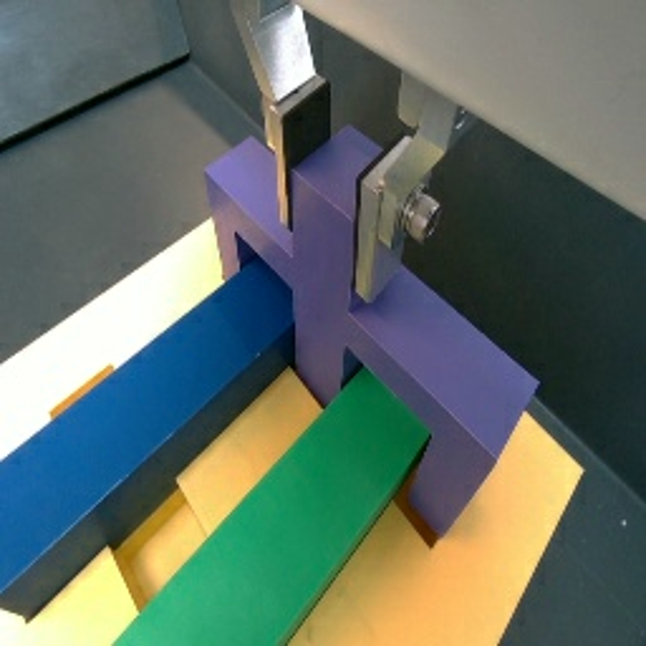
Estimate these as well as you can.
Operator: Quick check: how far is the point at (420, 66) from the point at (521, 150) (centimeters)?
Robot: Straight line: 20cm.
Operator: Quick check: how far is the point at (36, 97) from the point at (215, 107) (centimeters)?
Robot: Straight line: 16cm.
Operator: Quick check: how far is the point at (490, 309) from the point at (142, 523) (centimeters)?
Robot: Straight line: 24cm.
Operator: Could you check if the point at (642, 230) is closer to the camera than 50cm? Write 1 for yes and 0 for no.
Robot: 1
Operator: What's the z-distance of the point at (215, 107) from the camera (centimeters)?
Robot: The point at (215, 107) sits about 41cm away.
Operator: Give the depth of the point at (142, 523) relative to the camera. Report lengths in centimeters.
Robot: Estimated at 18cm.
